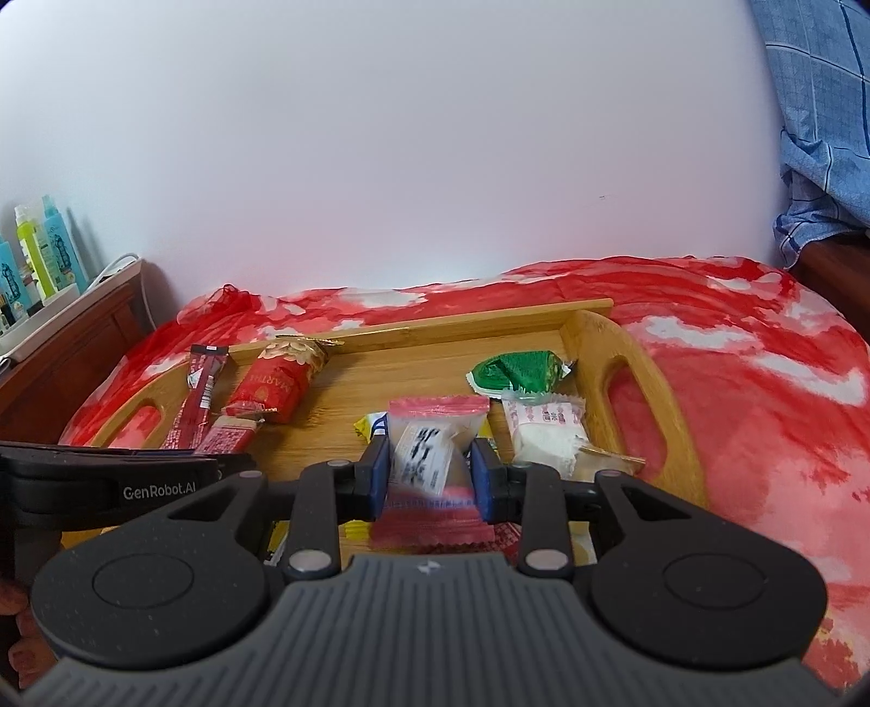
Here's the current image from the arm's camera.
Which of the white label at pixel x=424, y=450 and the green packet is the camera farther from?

the green packet

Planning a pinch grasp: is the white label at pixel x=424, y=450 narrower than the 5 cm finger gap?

yes

